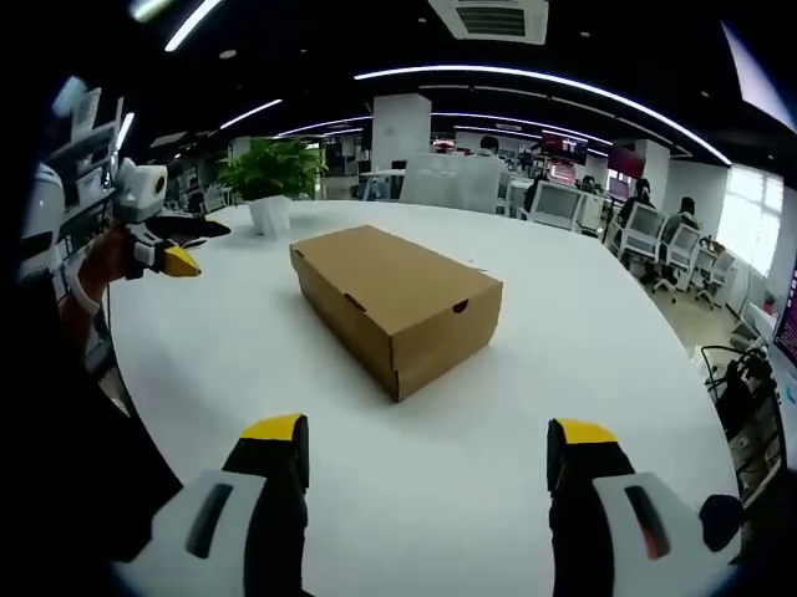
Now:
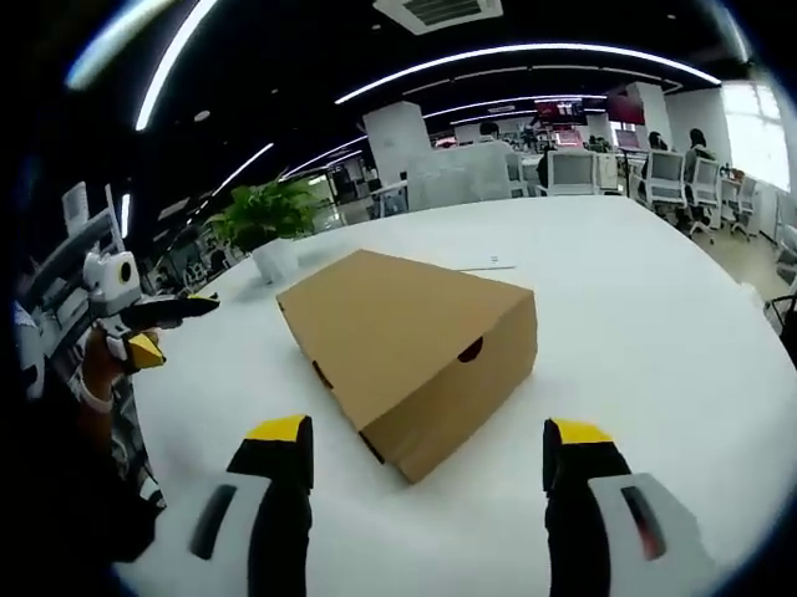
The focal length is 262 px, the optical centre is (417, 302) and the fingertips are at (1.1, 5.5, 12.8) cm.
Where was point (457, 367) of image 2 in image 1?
[450, 314]
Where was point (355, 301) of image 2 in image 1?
[372, 261]
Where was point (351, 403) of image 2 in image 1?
[382, 319]
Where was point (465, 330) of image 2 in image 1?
[456, 294]
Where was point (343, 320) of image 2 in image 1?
[364, 271]
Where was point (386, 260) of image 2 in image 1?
[390, 238]
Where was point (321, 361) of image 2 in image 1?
[352, 294]
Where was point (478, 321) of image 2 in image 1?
[465, 291]
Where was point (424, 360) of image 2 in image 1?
[429, 305]
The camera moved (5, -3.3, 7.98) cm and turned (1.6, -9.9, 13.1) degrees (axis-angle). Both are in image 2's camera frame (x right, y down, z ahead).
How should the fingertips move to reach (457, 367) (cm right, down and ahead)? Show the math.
Same point in image 1: (450, 314)
Lens distortion: small
Corrected for the turn = (450, 314) rotated by (-1.6, 9.9, -13.1) degrees = (500, 308)
Parallax in y = 308 - 367 = -59 px
Pixels from centre = 308 - 302 = 6 px
Depth = (focal length * move down - pixels from centre * move ahead) / parallax = (262 * (-3.3) - 6 * 7.98) / (-59) = (-864.6 - 47.88) / (-59) = -912.48 / (-59) = 15.5 cm
Right of the camera = (x - centre x) * depth / focal length = (457 - 417) * 15.5 / 262 = 2.4 cm
Down from the camera = (y - centre y) * depth / focal length = (367 - 302) * 15.5 / 262 = 3.8 cm
From the fingertips = (right, down, depth) - fingertips = (2.4, 3.8, 15.5) - (1.1, 5.5, 12.8) = (1.3, -1.7, 2.7) cm
Would the fingertips close on that exact spot? no
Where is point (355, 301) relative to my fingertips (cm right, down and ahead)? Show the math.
Same point in image 1: (372, 261)
Lens distortion: small
Corrected for the turn = (372, 261) rotated by (-1.6, 9.9, -13.1) degrees = (410, 275)
Parallax in x = 410 - 355 = 55 px
Pixels from centre = 410 - 417 = -7 px
Depth = (focal length * move right - pixels from centre * move ahead) / parallax = (262 * 5 - (-7) * 7.98) / 55 = (1310 - (-55.86)) / 55 = 1365.86 / 55 = 24.8 cm
Right of the camera = (x - centre x) * depth / focal length = (355 - 417) * 24.8 / 262 = -5.9 cm
Down from the camera = (y - centre y) * depth / focal length = (301 - 302) * 24.8 / 262 = -0.1 cm
From the fingertips = (right, down, depth) - fingertips = (-5.9, -0.1, 24.8) - (1.1, 5.5, 12.8) = (-7.0, -5.6, 12.0) cm
Would the fingertips close on that exact spot? no
